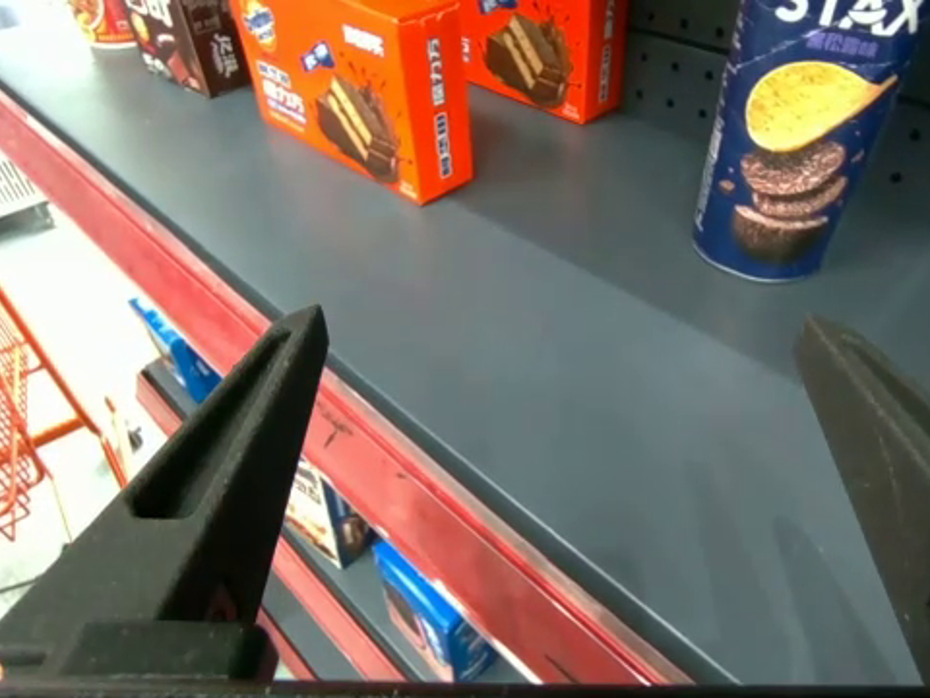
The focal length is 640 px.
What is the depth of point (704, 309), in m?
0.327
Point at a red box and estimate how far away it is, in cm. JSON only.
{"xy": [353, 59], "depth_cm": 35.8}
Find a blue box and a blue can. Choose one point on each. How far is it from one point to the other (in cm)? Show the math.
Blue box: pixel (448, 640), depth ≈ 52.2 cm
Blue can: pixel (822, 51), depth ≈ 26.4 cm
Difference in the image plane ≈ 40.6 cm
Depth difference = 52.2 - 26.4 = 25.8 cm
Distance = √(difference in the image plane² + depth difference²) = √(40.6² + 25.8²) = 48.1 cm
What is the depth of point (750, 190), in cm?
31.5
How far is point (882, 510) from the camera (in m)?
0.099
